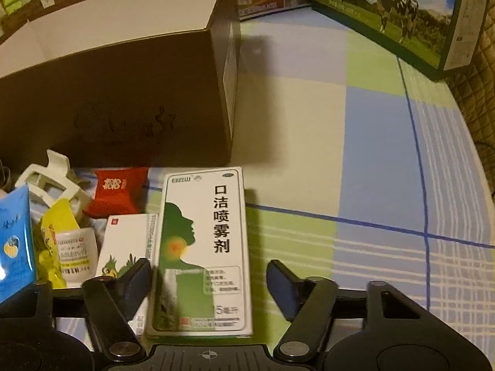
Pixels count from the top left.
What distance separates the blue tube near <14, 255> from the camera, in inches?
7.3in
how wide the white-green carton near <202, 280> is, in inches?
2.2in
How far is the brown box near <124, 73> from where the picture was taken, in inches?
6.8in
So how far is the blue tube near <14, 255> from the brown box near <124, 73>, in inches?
6.2in
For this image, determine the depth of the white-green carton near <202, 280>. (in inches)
6.2in
